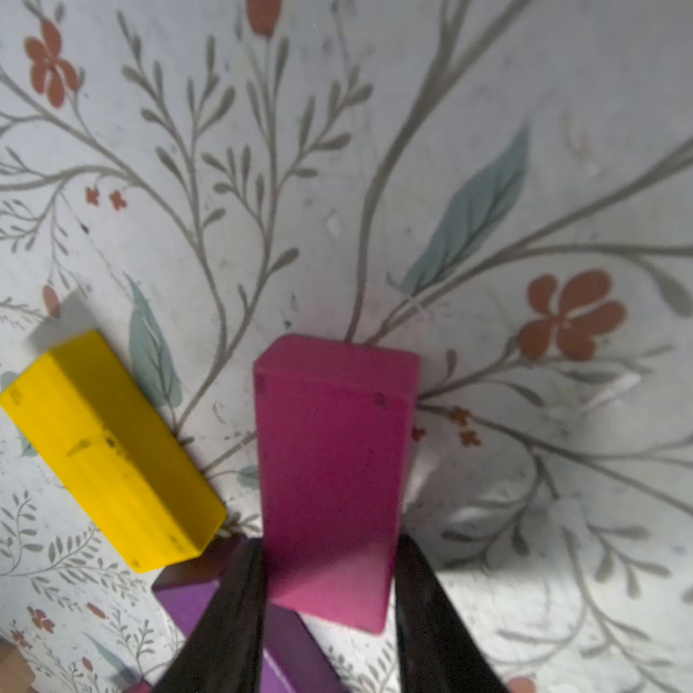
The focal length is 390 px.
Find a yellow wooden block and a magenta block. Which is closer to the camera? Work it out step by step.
Yellow wooden block: pixel (76, 405), depth ≈ 9.1 cm
Magenta block: pixel (334, 391), depth ≈ 6.8 cm
Comparison: 6.8 < 9.1
Closer to the camera: magenta block
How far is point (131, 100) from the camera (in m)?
0.074
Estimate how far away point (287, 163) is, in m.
0.069
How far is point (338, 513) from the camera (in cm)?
7.8
